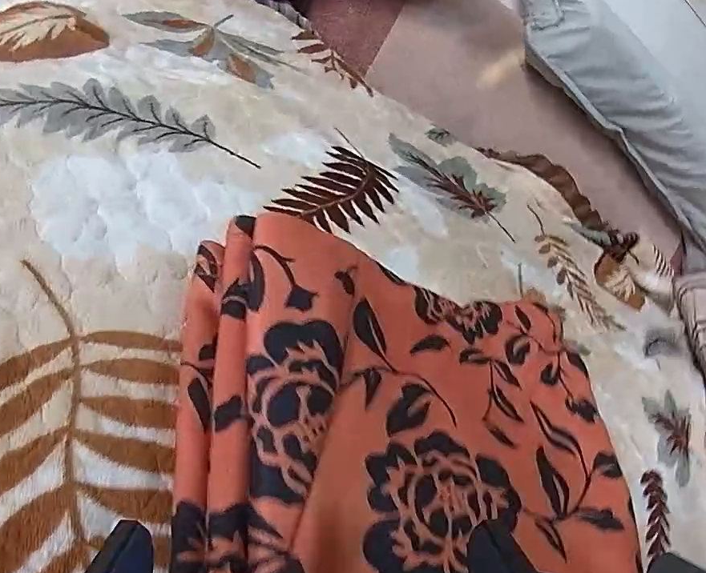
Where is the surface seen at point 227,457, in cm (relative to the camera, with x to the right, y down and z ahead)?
(-3.7, 4.9, 13.4)

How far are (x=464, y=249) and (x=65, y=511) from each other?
1.142 ft

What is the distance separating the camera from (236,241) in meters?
0.19

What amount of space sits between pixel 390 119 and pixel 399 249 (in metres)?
0.23

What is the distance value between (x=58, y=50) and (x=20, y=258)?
0.21 metres

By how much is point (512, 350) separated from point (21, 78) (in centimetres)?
34.6

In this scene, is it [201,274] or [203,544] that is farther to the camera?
[201,274]

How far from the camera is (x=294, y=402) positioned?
0.14 meters

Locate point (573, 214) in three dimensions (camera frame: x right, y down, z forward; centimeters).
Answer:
(31.3, -11.5, 65.2)

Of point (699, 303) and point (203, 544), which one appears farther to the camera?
point (699, 303)

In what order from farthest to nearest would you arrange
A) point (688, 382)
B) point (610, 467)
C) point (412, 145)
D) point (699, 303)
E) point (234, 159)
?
1. point (699, 303)
2. point (688, 382)
3. point (412, 145)
4. point (234, 159)
5. point (610, 467)

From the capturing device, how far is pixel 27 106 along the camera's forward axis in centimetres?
23.4

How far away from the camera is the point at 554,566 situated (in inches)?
6.72

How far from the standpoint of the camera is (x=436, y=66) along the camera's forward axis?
571 millimetres

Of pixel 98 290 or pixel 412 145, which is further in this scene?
pixel 412 145

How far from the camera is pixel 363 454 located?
5.91 inches

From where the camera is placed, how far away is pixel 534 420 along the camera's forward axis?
0.748 feet

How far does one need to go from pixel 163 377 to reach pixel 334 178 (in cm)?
22.2

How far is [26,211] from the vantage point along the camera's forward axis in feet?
0.62

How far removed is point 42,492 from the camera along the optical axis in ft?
0.39

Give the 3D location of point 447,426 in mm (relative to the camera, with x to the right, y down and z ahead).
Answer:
(38, 54, 186)

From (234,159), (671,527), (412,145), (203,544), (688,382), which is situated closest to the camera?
(203,544)

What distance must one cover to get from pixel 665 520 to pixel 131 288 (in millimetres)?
465
